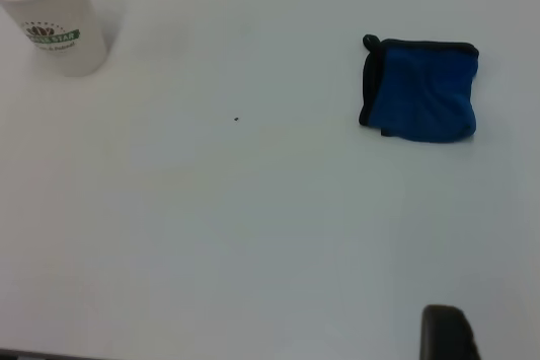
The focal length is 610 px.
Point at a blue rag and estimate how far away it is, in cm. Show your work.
Position in the image: (417, 82)
Edges: (362, 87), (471, 92)
Span in the image = √((471 − 362)² + (92 − 87)²) = 109 px
True span ≈ 10.2 cm
Distance = focal length × true span ÷ span in the image = 610 × 10.2 ÷ 109 = 57.1 cm
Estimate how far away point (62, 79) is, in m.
0.635
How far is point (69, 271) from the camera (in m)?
0.529
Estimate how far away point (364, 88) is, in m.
0.597
